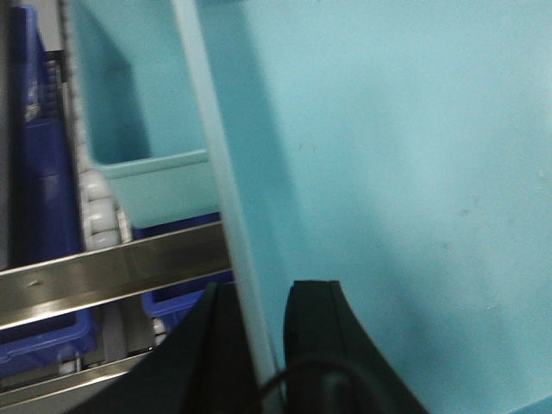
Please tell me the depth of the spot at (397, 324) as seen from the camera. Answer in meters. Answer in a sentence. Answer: The spot at (397, 324) is at a depth of 0.186 meters.
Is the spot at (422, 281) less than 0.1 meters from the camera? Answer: No.
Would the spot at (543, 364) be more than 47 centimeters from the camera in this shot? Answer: No.
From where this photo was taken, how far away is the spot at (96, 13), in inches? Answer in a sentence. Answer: The spot at (96, 13) sits 17.2 inches from the camera.
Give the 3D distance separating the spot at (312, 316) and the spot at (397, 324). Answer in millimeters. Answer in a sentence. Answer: The distance of the spot at (312, 316) from the spot at (397, 324) is about 110 millimeters.
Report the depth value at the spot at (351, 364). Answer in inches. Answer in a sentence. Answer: The estimated depth of the spot at (351, 364) from the camera is 3.1 inches.
